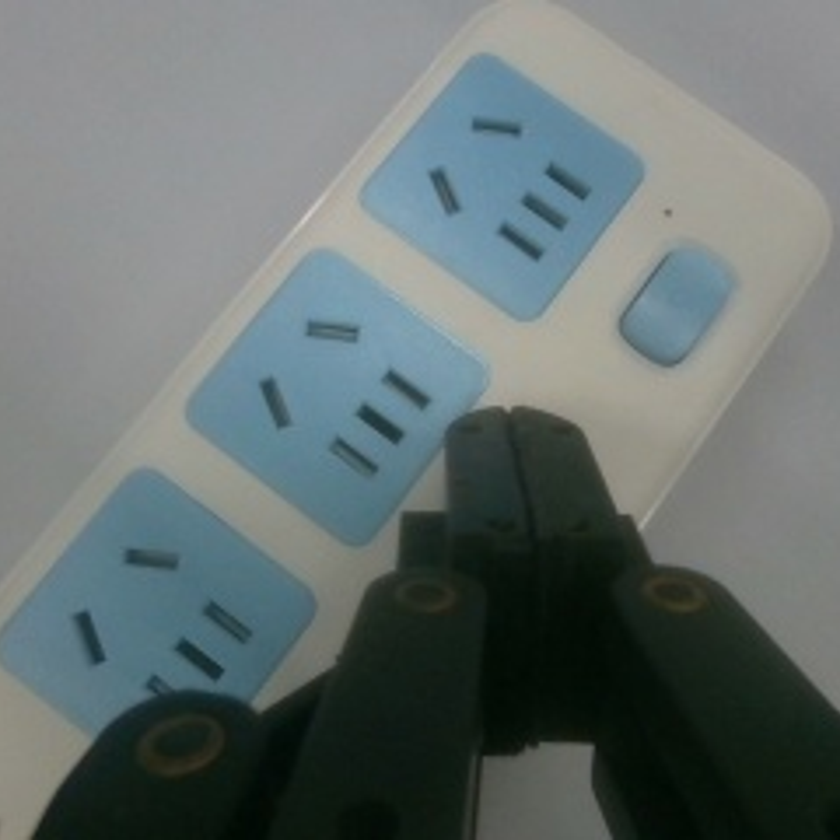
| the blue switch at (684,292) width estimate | 0.010 metres |
